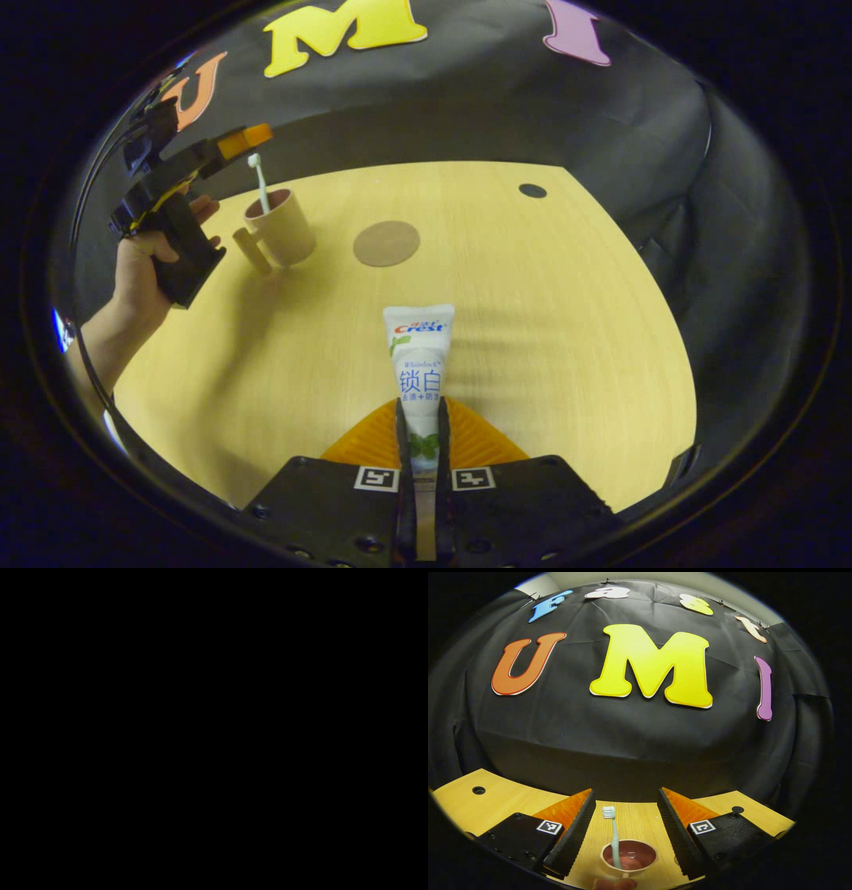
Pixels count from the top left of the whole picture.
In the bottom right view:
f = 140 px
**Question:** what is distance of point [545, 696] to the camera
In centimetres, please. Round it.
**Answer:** ~30 cm

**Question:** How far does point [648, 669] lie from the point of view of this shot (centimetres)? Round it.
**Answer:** ~33 cm

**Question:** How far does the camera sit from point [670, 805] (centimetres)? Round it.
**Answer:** ~11 cm

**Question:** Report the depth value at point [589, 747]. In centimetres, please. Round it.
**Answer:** ~34 cm

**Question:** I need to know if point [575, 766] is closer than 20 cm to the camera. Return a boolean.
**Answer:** False

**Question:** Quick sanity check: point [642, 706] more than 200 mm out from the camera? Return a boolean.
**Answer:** True

